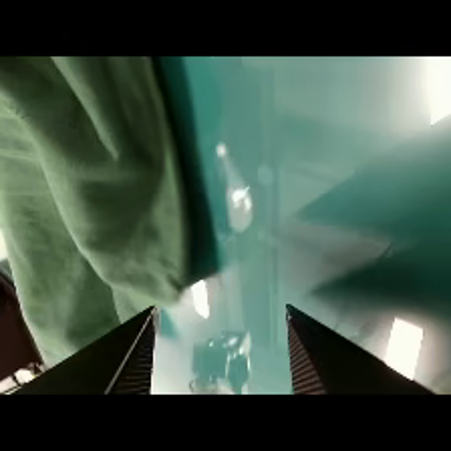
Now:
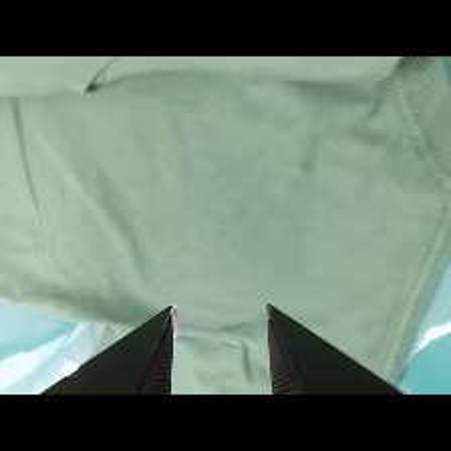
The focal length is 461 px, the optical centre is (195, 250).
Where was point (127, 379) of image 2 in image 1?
on the gripper
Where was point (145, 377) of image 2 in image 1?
on the gripper
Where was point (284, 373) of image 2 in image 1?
on the gripper
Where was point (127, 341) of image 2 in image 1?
on the gripper
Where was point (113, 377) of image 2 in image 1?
on the gripper
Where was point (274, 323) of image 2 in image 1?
on the gripper
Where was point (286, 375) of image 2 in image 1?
on the gripper
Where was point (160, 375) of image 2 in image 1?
on the gripper
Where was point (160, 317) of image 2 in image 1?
on the gripper
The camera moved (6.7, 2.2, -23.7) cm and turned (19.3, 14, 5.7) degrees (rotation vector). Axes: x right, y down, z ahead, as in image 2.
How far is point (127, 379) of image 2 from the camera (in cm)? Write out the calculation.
Same point in image 1: it moves with the camera, so can't triangulate
Depth by eye ≈ 11.2 cm
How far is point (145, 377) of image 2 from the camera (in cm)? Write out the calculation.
Same point in image 1: it moves with the camera, so can't triangulate
Depth by eye ≈ 12.5 cm
